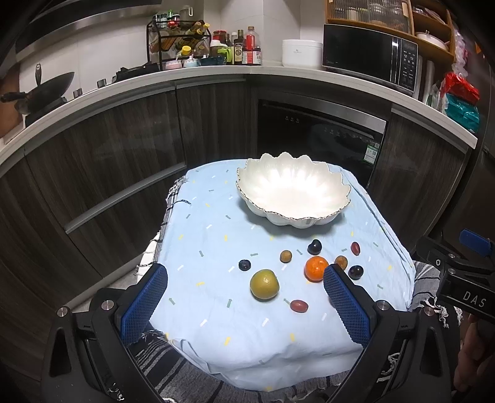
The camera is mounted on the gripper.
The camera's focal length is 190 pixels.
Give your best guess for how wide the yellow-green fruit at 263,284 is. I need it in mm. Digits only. 42
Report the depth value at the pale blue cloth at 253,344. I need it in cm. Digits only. 22.6
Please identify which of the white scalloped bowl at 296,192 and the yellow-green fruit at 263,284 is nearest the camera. yellow-green fruit
